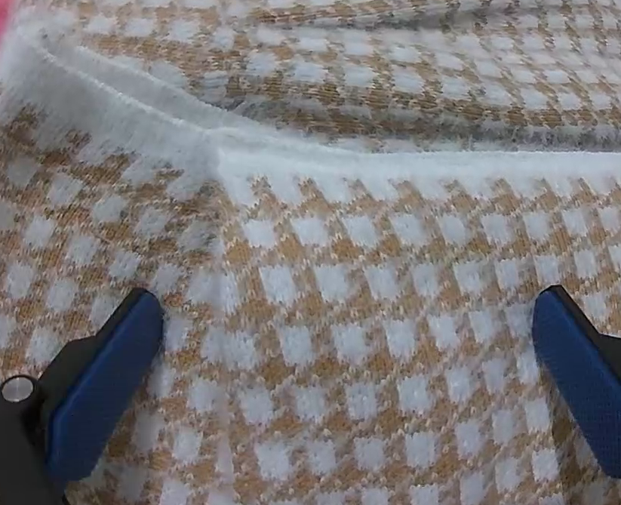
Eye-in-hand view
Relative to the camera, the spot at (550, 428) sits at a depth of 0.106 m.
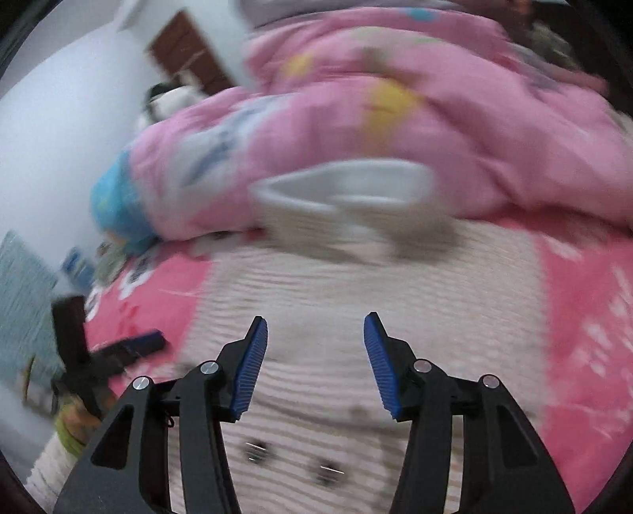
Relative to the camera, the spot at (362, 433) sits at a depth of 0.168 m.
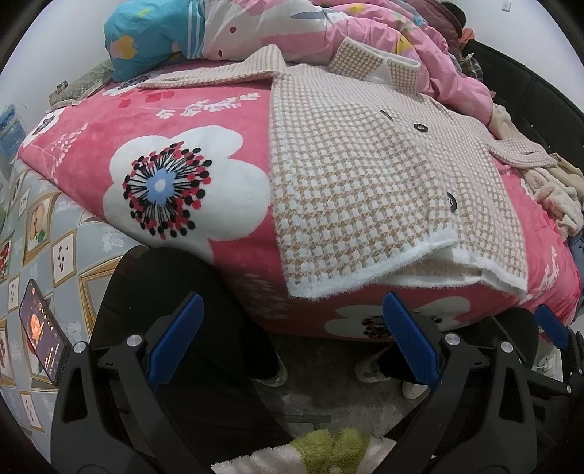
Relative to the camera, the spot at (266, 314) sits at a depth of 0.401 m.
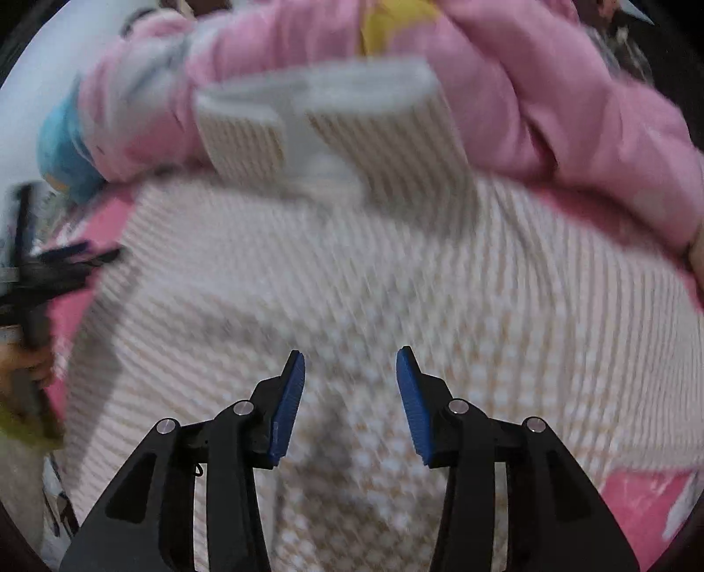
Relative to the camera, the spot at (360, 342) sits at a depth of 0.159 m.
